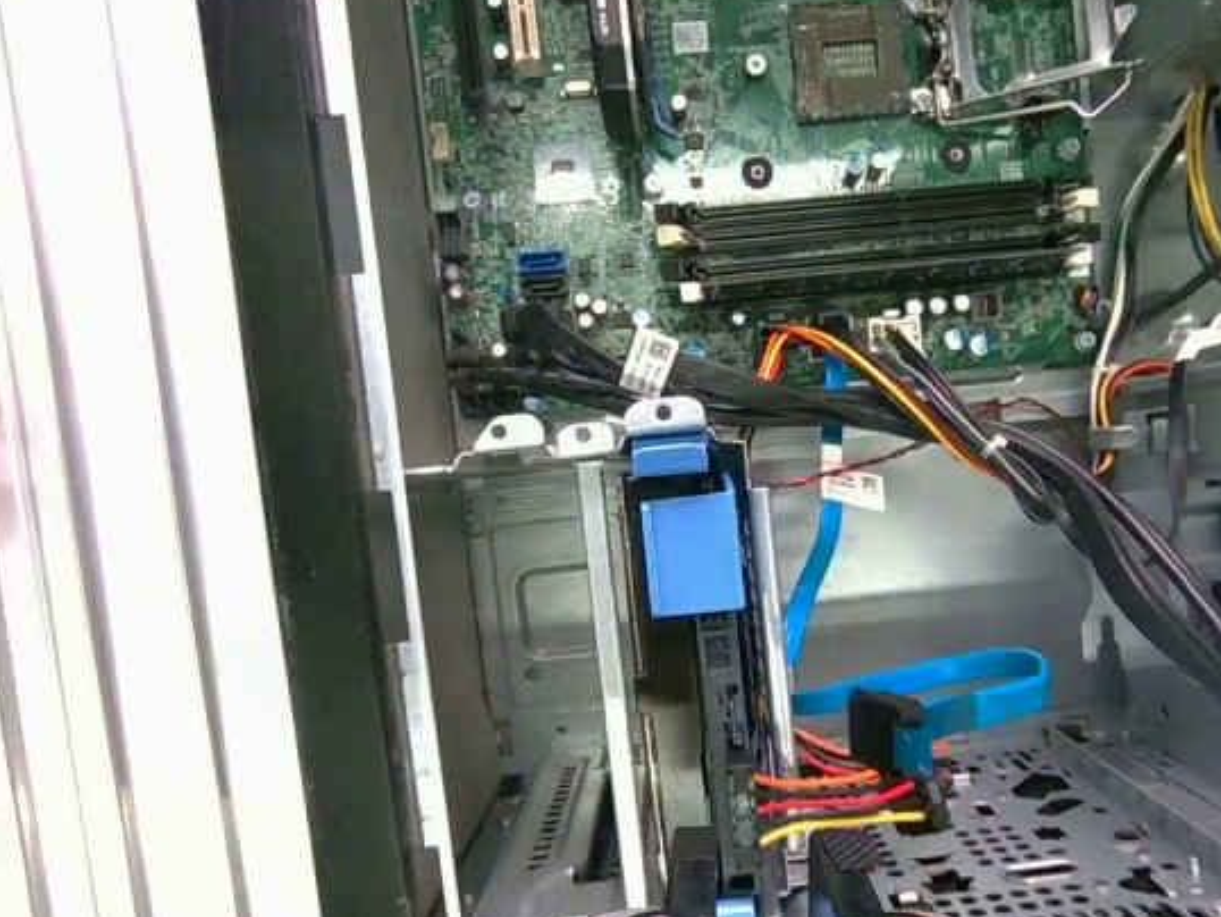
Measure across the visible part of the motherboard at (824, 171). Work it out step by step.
True size ~ 24.6 cm
Edges: (432, 171), (1088, 171)
Size in the image = 1088 - 432 = 656 px
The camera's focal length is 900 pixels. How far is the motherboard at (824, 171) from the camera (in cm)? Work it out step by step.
Distance from the camera = focal length * true size / size in the image = 900 * 24.6 / 656 = 33.8 cm
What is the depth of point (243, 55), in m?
0.174
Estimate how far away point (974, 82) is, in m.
0.328
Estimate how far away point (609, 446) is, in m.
0.197
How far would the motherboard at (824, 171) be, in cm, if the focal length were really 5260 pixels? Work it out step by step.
Distance from the camera = focal length * true size / size in the image = 5260 * 24.6 / 656 = 197.3 cm
